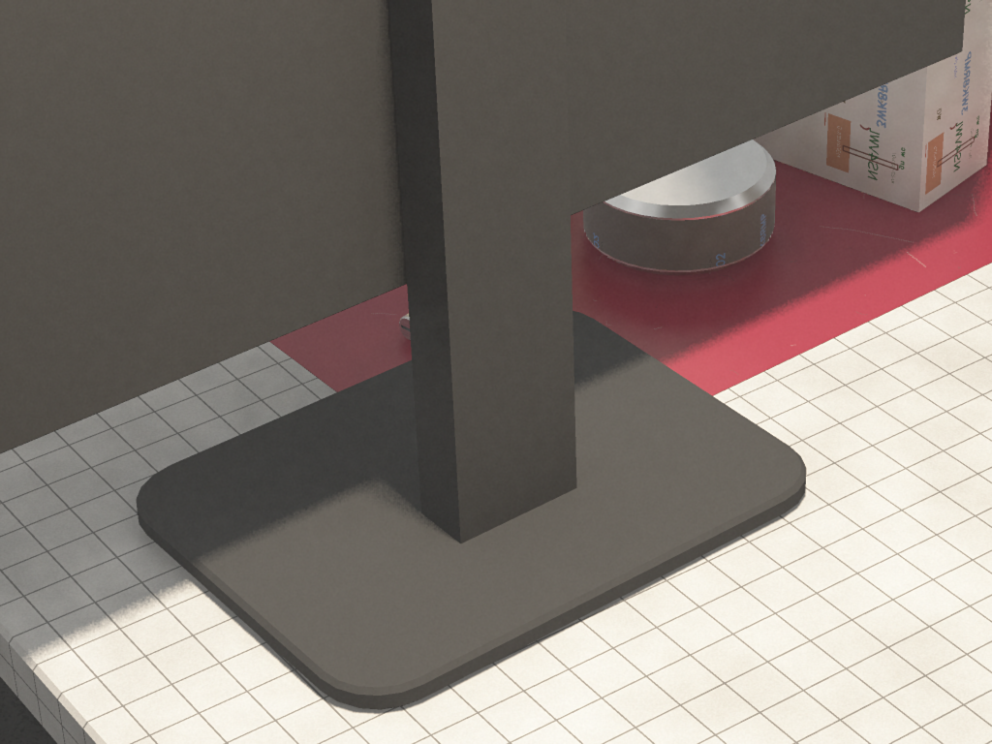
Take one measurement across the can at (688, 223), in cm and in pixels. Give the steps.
Real size ~ 7.8 cm
Endpoints: (610, 257), (775, 188)
Size in pixels = sqrt((775 - 610)**2 + (257 - 188)**2) = 179 px
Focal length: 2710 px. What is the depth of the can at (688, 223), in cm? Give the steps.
Distance = focal length * real size / size in pixels = 2710 * 7.8 / 179 = 118.1 cm
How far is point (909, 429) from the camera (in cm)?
107.4
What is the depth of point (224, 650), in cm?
97.4
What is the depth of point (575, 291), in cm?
117.0
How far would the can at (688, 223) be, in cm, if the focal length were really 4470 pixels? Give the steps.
Distance = focal length * real size / size in pixels = 4470 * 7.8 / 179 = 194.8 cm
